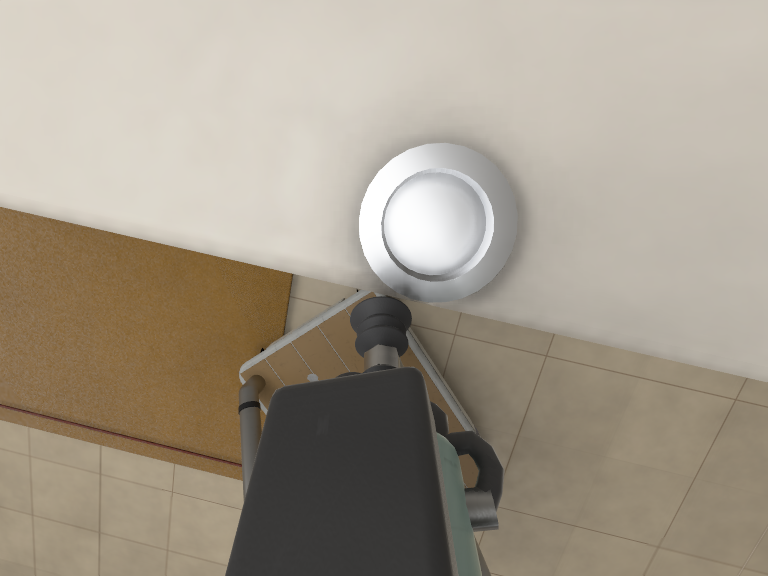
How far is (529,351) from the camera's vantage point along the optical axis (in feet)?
3.52

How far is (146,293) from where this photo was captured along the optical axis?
44.12 inches

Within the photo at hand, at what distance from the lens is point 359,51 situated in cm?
12.2

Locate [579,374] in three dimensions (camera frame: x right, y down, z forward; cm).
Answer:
(63.0, 27.9, 107.6)

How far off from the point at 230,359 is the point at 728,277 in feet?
4.07

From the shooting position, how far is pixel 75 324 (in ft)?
3.84

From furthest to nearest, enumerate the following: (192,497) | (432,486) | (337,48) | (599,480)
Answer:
(192,497) > (599,480) > (337,48) > (432,486)

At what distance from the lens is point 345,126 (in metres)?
0.13

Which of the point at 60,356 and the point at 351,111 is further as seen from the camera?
the point at 60,356

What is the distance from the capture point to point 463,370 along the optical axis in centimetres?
110.6

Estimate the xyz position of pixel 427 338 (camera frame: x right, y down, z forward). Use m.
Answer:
(0.142, 0.165, 1.092)

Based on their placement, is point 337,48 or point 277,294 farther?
point 277,294

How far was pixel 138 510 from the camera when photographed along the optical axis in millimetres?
1357

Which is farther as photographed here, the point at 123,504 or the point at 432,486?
the point at 123,504

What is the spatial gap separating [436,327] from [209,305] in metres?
0.75

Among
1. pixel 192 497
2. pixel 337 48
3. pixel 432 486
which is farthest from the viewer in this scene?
pixel 192 497

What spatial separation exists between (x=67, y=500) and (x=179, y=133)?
197.9cm

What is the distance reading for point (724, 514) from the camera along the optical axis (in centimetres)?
114.3

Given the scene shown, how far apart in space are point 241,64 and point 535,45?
107mm

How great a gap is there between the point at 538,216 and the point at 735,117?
7.2 cm

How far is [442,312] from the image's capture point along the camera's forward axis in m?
1.07

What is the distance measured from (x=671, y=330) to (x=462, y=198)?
0.330 ft

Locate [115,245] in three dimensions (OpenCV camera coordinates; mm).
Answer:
(-877, -139, 1092)
